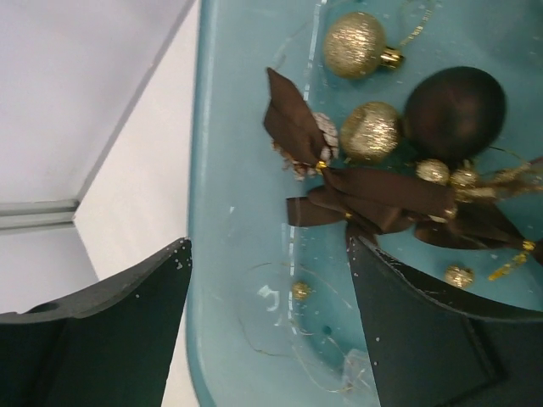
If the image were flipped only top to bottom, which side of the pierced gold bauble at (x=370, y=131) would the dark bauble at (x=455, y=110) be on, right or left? right
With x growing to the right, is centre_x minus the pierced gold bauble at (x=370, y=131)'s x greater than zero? no
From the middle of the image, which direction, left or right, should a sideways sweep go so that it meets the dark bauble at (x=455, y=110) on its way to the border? right
